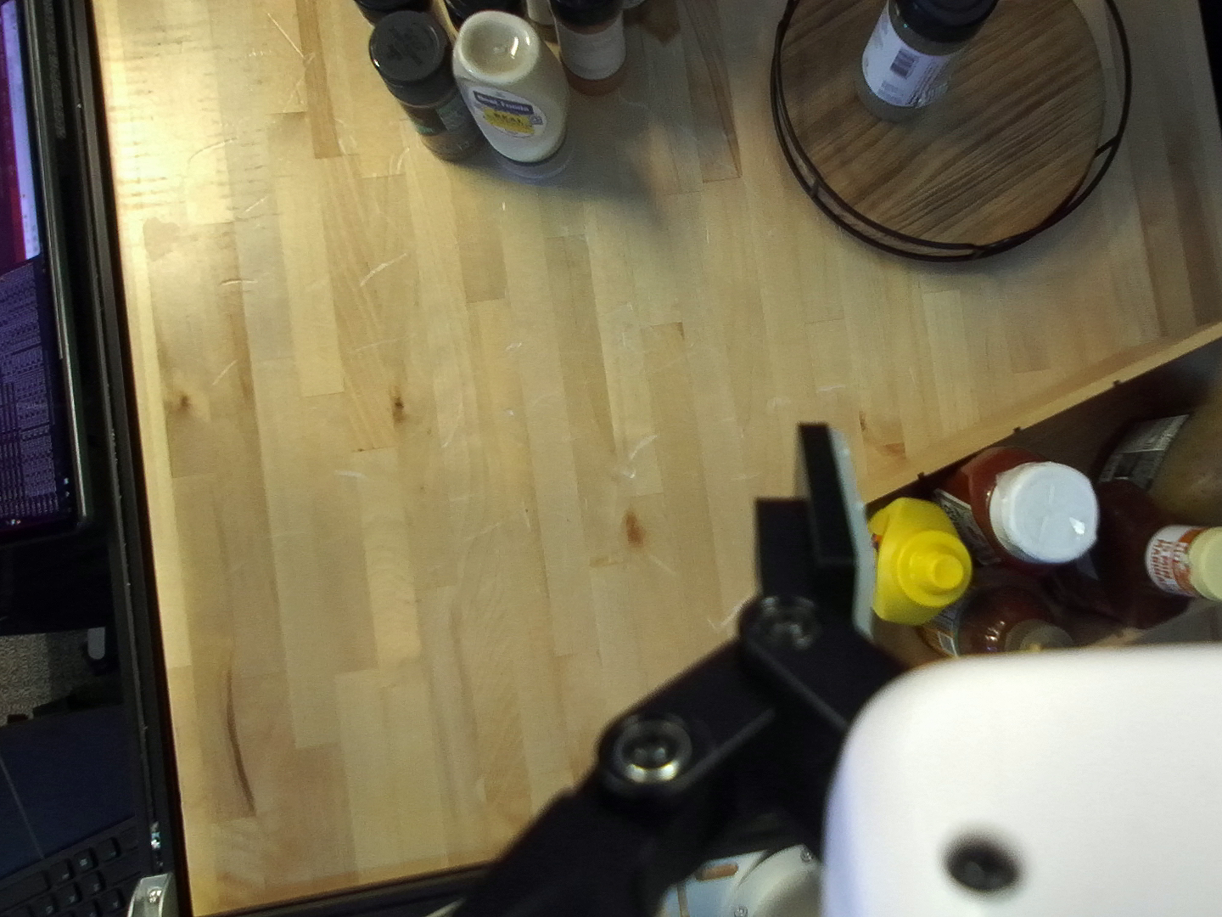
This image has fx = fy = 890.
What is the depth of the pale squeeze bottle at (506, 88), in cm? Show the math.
True size ≈ 5.9 cm
Edge pixels: (469, 109), (560, 60)
Apparent size = sqrt((560 - 469)^2 + (109 - 60)^2) = 103 px
Depth = focal length * true size / apparent size = 890 * 5.9 / 103 = 51.0 cm
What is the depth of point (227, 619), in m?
0.570
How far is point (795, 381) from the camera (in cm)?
61.0
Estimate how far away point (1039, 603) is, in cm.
49.1
